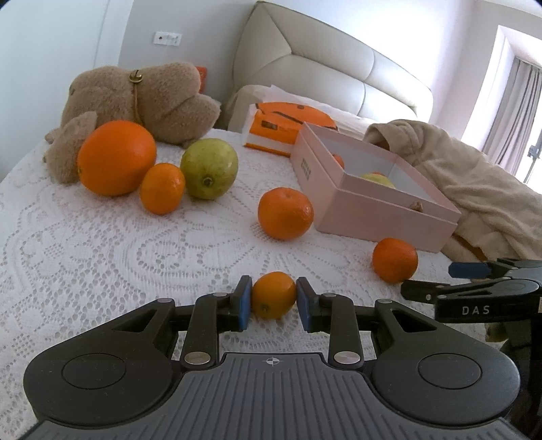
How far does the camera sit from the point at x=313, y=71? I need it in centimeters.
The camera is 141.1 cm from the point at x=313, y=71.
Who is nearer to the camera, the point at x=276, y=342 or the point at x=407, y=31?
The nearer one is the point at x=276, y=342.
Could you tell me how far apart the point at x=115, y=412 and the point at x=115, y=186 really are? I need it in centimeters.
About 19.7 cm, straight-line.
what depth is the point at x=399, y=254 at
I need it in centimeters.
The camera is 20.6 cm from the point at x=399, y=254.
